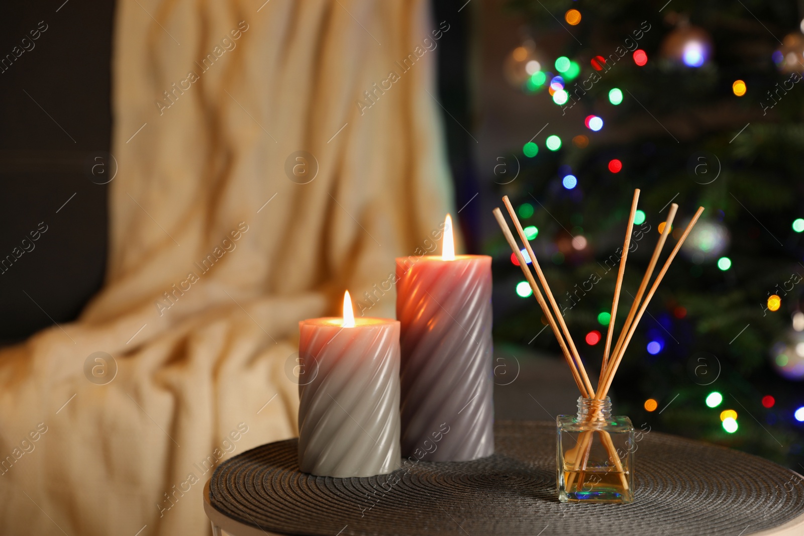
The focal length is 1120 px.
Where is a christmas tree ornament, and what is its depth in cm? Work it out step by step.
Pixel: (687, 45)
Edges: (662, 42), (711, 47)
Size in the image = √((711 − 662)² + (47 − 42)²) = 49 px
Real size ≈ 6.4 cm
Distance = focal length × real size / size in the image = 1120 × 6.4 / 49 = 146.3 cm
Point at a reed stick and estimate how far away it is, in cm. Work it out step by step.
Pixel: (550, 297)
Edges: (506, 195), (593, 396)
Size in the image = √((593 − 506)² + (396 − 195)²) = 219 px
Real size ≈ 15.3 cm
Distance = focal length × real size / size in the image = 1120 × 15.3 / 219 = 78.2 cm
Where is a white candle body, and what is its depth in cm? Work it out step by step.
Pixel: (349, 397)
Edges: (348, 475), (358, 318)
Size in the image = √((358 − 348)² + (475 − 318)²) = 157 px
Real size ≈ 11.4 cm
Distance = focal length × real size / size in the image = 1120 × 11.4 / 157 = 81.3 cm
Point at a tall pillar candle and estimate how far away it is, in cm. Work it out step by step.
Pixel: (447, 353)
Edges: (447, 215), (449, 459)
Size in the image = √((449 − 447)² + (459 − 215)²) = 244 px
Real size ≈ 18.7 cm
Distance = focal length × real size / size in the image = 1120 × 18.7 / 244 = 85.8 cm
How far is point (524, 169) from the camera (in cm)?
160.7
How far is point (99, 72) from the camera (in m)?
1.651
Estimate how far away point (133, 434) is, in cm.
125.0
